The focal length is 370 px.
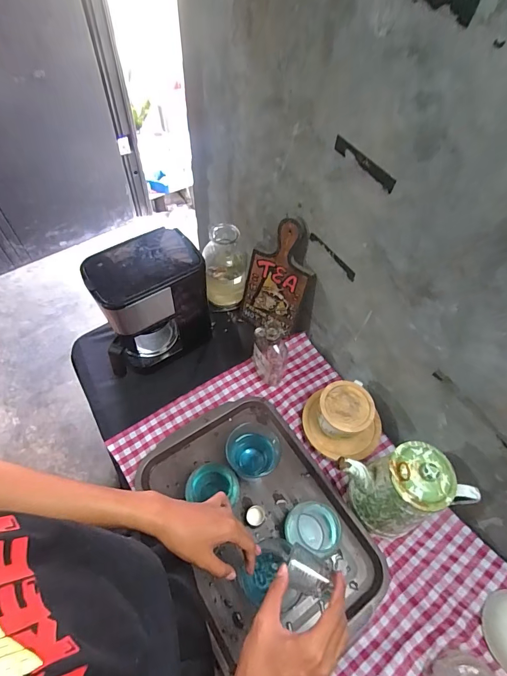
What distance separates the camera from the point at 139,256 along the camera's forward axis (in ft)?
2.137

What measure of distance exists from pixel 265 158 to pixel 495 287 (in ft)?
1.584

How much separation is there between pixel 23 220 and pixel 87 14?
34.73 inches

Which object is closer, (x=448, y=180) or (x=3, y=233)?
(x=448, y=180)

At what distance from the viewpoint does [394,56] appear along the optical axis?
42.1 centimetres

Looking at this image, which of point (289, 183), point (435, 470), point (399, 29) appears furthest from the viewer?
point (289, 183)

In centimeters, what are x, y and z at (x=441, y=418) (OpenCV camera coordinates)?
(32.2, 13.8, 62.5)

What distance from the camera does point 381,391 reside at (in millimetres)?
733

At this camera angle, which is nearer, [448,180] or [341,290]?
[448,180]

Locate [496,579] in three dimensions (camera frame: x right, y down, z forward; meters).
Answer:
(0.402, 0.398, 0.602)

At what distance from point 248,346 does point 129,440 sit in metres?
0.328

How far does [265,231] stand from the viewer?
83.7cm

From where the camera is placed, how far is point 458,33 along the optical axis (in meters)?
0.358

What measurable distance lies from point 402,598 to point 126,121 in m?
2.100

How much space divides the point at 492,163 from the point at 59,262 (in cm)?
201.2

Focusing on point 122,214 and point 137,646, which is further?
point 122,214

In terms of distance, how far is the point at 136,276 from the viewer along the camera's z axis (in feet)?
2.050

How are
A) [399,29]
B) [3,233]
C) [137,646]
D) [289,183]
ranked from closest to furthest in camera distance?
[137,646]
[399,29]
[289,183]
[3,233]

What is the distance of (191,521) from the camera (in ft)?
1.418

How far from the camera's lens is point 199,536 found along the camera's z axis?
427 millimetres

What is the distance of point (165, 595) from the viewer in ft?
1.169

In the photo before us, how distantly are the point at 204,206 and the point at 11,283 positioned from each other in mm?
1370

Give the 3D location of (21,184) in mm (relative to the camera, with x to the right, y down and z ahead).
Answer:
(-1016, -672, 1600)
